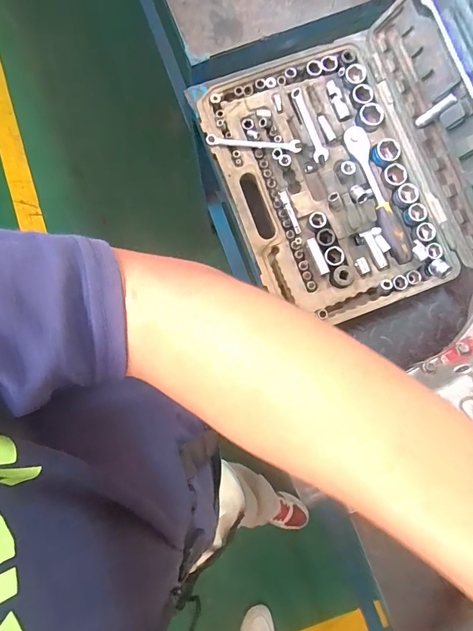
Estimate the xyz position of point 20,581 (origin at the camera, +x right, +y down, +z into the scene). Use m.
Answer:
(-0.115, 0.141, 0.203)

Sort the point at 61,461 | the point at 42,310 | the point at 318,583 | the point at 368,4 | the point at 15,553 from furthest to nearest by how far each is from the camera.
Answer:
the point at 318,583 → the point at 368,4 → the point at 61,461 → the point at 15,553 → the point at 42,310

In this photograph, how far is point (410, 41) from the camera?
0.666 meters

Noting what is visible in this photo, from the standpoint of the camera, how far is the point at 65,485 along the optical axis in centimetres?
24.1

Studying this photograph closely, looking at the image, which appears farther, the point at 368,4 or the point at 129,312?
the point at 368,4

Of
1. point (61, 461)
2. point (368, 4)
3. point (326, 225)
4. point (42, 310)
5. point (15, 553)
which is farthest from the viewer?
point (368, 4)

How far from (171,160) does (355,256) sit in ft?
3.192

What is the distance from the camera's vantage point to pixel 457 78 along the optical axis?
624 mm

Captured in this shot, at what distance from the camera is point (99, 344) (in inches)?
7.04

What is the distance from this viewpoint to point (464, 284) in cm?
68.6

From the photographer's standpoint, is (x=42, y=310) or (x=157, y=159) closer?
(x=42, y=310)

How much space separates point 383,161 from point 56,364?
0.682 metres

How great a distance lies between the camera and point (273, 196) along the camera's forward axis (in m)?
0.670

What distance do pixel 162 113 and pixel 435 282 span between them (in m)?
1.067

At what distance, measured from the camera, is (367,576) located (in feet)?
3.734

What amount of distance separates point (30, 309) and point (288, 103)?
66.1cm

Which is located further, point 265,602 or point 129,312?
point 265,602

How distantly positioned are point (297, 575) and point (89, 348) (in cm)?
134.0

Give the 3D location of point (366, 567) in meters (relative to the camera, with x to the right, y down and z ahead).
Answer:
(0.391, 0.758, 1.151)

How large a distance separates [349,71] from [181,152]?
2.642 ft

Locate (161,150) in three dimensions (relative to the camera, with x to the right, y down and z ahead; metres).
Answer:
(-0.269, -0.589, 1.368)

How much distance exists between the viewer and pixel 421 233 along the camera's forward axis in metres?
0.665

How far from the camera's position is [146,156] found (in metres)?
1.398
